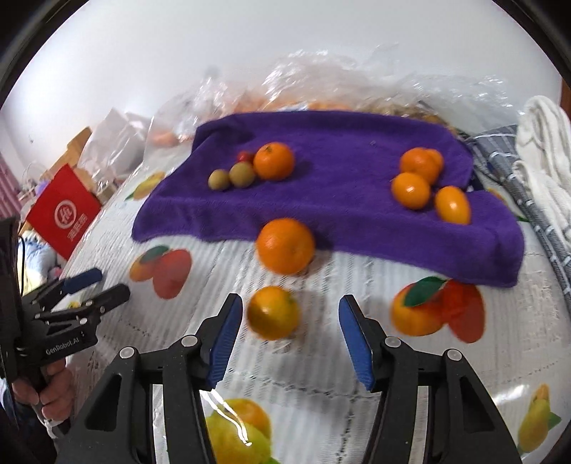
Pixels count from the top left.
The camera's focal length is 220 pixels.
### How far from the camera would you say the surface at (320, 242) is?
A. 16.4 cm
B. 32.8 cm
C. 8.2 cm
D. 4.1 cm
A. 16.4 cm

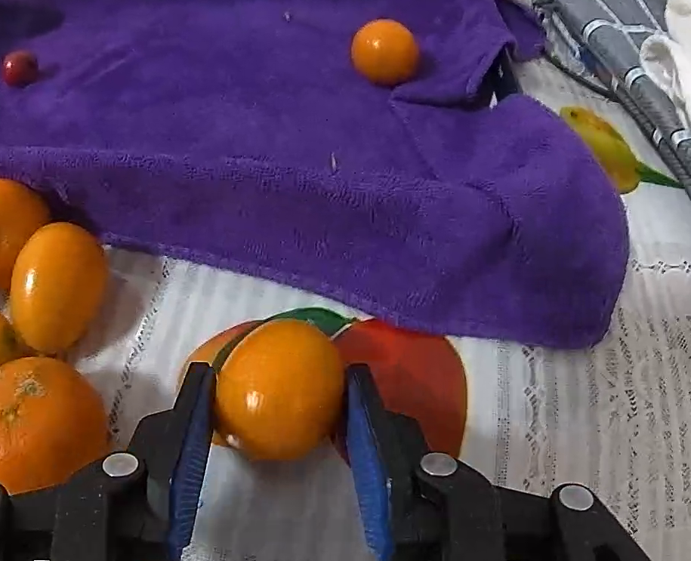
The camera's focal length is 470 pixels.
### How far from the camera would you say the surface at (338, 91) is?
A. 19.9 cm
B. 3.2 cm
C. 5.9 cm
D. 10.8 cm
A. 19.9 cm

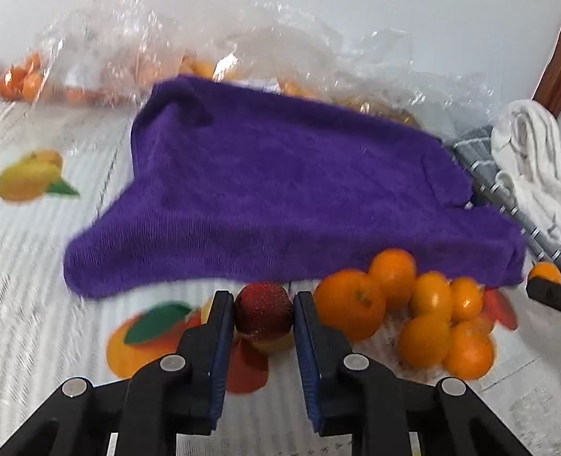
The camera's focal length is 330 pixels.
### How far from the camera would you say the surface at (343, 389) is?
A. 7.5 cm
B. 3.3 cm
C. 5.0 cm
A. 7.5 cm

